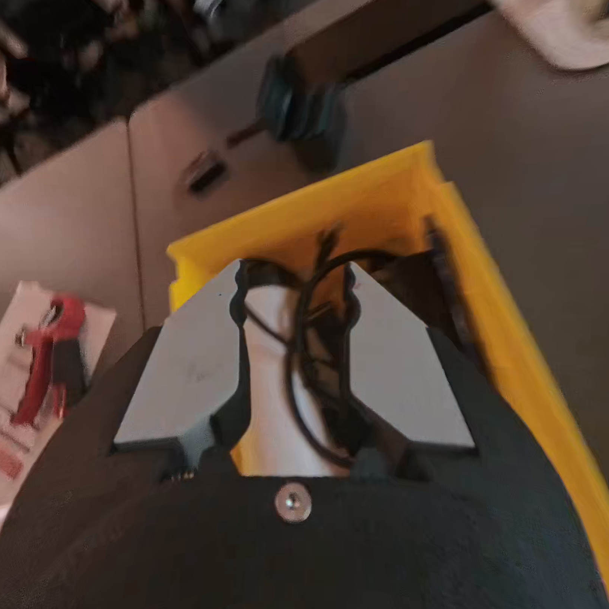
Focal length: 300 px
Q: What's the camera depth reading for the spot at pixel (563, 120)?
A: 10.9 inches
Q: Tell me how far into the scene the spot at pixel (350, 210) sits, measured from the camera.
A: 9.8 inches
Q: For this image, determine the depth of the spot at pixel (526, 68).
A: 11.7 inches
Q: How much greater is the camera distance to the spot at pixel (188, 9) than to the spot at pixel (530, 414)?
A: 62.1 inches
Q: How much farther off is the spot at pixel (25, 265) than the spot at pixel (546, 332)?
A: 8.6 inches
Q: what's the real distance the spot at pixel (530, 414) to the spot at pixel (526, 68)
A: 13.2 inches
